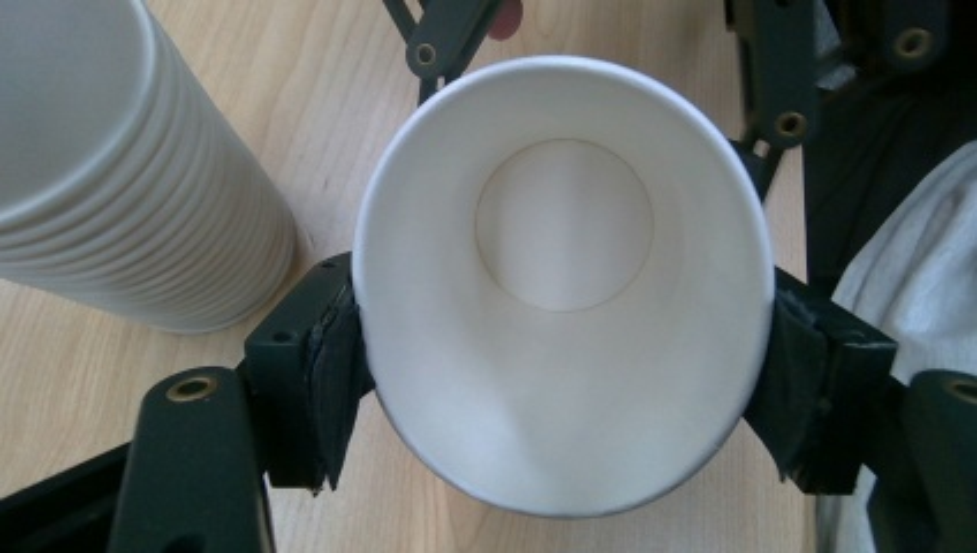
Depth estimate for the cup at (565, 289), please. If it isn't there, say 'absent'.

142 millimeters

